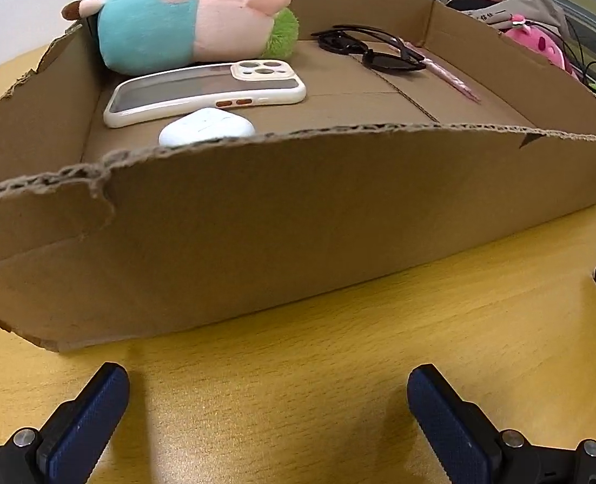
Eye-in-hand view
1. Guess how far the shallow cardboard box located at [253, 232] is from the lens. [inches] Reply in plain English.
The depth of the shallow cardboard box located at [253, 232] is 3.3 inches.
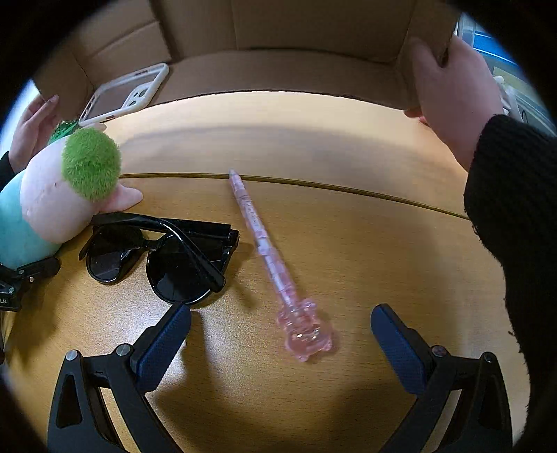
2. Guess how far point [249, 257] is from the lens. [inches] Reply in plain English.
The depth of point [249, 257] is 5.3 inches.
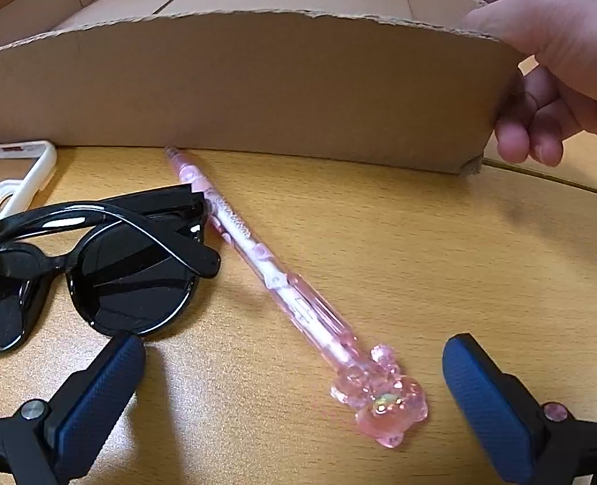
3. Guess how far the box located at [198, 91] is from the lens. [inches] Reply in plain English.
The depth of the box located at [198, 91] is 5.1 inches.
